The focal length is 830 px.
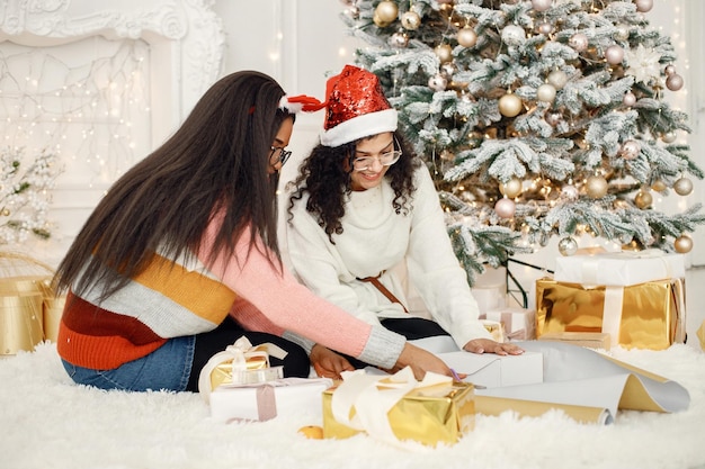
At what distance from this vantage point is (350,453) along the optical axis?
4.55ft

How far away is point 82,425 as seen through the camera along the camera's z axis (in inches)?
63.1

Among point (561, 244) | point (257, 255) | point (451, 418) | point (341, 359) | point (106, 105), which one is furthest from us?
point (106, 105)

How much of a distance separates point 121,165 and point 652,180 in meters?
2.19

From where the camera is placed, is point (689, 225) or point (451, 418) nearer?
point (451, 418)

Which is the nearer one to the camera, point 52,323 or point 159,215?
point 159,215

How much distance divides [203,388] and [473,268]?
129 centimetres

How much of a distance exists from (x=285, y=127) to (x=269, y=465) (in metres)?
0.78

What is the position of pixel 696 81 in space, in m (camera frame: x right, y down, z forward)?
(2.19, -0.97, 5.25)

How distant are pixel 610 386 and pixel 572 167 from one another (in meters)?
1.33

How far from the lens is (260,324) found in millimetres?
2107

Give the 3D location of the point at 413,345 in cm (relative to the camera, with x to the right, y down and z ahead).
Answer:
(13, 24, 175)

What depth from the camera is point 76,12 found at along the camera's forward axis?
3.33 metres

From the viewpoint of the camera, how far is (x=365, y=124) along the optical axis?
2080 millimetres

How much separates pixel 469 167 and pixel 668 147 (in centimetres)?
84

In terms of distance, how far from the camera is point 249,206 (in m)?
1.70

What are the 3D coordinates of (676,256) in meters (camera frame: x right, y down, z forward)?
(1.06, 0.07, 2.71)

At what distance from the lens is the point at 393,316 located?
2289mm

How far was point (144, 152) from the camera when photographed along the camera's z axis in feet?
12.0

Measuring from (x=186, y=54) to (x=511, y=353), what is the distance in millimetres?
2271

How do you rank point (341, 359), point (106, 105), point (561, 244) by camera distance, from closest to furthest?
point (341, 359), point (561, 244), point (106, 105)

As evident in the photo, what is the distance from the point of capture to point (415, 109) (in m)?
2.84

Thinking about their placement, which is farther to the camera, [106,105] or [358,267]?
[106,105]
